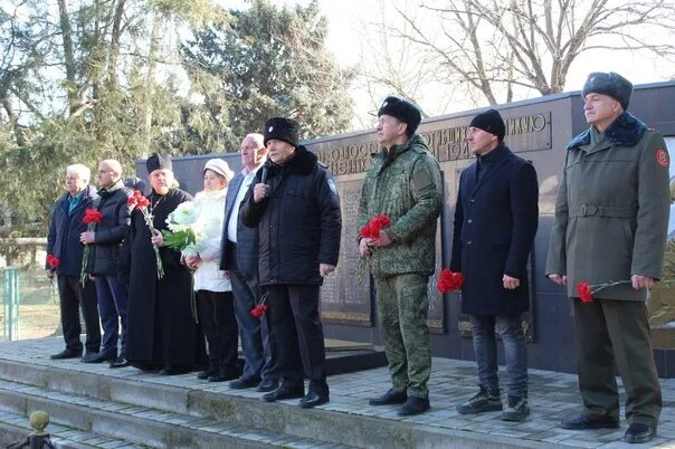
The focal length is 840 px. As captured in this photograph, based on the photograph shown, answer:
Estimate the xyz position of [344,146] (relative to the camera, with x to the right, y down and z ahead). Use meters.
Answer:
(0.08, -0.87, 9.44)

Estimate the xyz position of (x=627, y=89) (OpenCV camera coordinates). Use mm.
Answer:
(1611, -748, 4684)

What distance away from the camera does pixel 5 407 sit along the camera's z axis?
7938mm

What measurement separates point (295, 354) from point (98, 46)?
1433cm

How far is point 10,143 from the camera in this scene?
58.0 ft

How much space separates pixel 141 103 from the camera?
1877 centimetres

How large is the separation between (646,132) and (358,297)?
16.4 ft

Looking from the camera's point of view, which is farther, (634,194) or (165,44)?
(165,44)

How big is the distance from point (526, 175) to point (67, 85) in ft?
49.3

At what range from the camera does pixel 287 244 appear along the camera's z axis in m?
5.84

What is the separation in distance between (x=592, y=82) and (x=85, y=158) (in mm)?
14333

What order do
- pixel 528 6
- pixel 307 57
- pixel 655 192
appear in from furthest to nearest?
pixel 307 57
pixel 528 6
pixel 655 192

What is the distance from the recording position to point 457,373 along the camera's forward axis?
23.7 feet

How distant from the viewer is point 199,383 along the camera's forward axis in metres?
6.95

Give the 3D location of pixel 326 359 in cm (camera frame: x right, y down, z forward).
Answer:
(-9, 119, 744)

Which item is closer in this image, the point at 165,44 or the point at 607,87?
the point at 607,87

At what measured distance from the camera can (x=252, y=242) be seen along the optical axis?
640 centimetres

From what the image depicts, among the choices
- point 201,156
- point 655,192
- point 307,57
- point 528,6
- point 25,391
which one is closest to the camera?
point 655,192

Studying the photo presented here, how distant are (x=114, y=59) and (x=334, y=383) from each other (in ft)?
45.2

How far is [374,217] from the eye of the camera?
5.63 meters

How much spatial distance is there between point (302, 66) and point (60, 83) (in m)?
12.5

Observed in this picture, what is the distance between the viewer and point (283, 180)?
6035 mm

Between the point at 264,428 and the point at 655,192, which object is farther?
the point at 264,428
